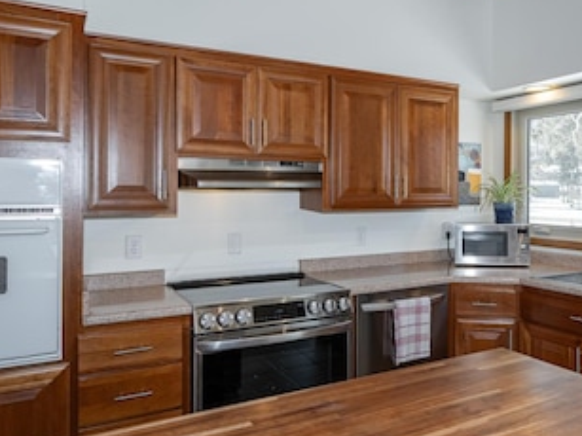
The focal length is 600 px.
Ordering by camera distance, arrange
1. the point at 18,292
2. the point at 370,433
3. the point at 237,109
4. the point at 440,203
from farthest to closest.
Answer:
the point at 440,203
the point at 237,109
the point at 18,292
the point at 370,433

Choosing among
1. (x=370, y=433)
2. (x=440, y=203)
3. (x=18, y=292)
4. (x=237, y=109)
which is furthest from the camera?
(x=440, y=203)

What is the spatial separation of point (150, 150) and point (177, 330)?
815 mm

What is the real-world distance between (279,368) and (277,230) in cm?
90

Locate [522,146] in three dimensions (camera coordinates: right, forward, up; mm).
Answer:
(1643, 4022, 505)

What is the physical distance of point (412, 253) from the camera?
12.4 ft

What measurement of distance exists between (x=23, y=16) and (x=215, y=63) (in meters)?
0.84

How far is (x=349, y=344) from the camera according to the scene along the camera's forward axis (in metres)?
2.93

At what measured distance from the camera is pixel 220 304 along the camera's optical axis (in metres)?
2.63

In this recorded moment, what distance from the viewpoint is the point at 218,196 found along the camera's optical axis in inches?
129

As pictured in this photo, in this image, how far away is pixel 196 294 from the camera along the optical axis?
2884 millimetres

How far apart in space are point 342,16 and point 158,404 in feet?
7.42

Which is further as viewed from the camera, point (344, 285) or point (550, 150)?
point (550, 150)

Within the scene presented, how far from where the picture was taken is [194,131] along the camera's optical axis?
2.89 m

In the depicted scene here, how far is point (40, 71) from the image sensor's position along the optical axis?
238 cm

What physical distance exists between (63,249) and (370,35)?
2.10 meters

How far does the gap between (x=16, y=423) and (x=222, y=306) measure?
82 cm

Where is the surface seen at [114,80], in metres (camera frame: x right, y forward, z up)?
(-0.75, 2.77, 0.61)

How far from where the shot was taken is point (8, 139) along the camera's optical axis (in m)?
2.34

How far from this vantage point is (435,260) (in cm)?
384

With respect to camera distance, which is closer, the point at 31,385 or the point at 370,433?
the point at 370,433

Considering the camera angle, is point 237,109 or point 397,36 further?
point 397,36

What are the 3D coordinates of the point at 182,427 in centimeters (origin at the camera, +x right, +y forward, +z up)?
(-21, 128, -42)
